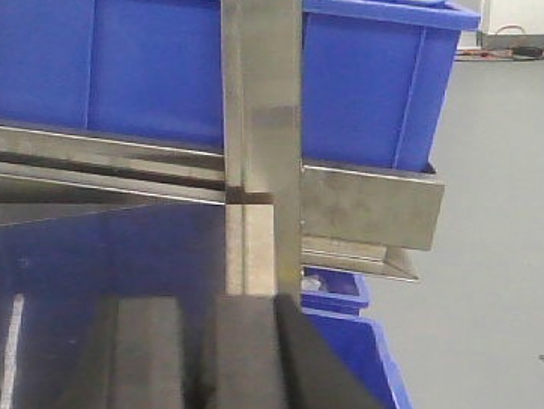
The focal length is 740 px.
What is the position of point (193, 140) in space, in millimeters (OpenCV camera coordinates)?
(-74, -60, 691)

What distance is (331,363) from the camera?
0.103 meters

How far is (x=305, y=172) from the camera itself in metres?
0.671

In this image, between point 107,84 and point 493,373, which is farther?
point 493,373

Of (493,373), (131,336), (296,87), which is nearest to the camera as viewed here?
(131,336)

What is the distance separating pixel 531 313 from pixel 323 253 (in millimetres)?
1263

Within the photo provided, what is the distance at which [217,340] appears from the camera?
0.339ft

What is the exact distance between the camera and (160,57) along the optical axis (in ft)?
2.177

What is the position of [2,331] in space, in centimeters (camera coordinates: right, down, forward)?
(-15.6, 7.4, 42.6)

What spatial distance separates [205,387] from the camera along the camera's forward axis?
0.096 m

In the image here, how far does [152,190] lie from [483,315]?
1.373 meters

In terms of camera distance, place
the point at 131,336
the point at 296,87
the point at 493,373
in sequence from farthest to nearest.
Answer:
the point at 493,373, the point at 296,87, the point at 131,336

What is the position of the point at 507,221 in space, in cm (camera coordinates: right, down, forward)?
(70.3, 4.8, 235.3)

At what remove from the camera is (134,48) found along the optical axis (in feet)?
2.164

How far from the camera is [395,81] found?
67.9 cm

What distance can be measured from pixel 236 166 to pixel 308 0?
15.5cm

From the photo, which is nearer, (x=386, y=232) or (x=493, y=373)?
(x=386, y=232)

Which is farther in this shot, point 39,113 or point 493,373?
point 493,373

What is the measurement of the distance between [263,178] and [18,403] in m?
0.313

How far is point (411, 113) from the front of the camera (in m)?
0.692

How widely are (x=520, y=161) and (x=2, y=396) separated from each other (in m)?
2.729

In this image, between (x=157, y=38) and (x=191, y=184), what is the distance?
136 millimetres

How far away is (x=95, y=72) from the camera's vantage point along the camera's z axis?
2.186 feet
